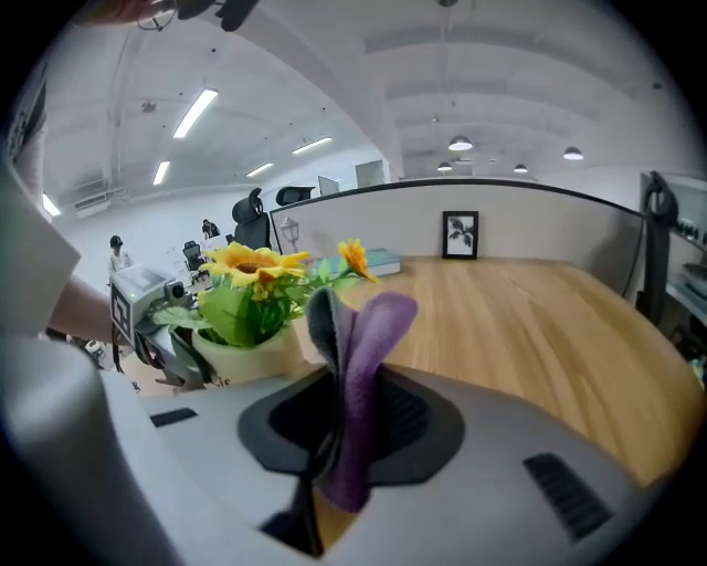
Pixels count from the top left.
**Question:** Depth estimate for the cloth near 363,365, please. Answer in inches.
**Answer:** 3.4 in

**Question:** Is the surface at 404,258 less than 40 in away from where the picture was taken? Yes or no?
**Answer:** yes

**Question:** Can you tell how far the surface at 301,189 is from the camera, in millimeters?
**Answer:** 1094 mm

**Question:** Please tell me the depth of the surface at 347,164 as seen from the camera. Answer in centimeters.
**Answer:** 427.7 cm

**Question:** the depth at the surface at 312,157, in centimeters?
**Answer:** 437.9 cm

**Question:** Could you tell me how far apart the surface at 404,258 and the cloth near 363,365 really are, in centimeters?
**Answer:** 51.7 cm

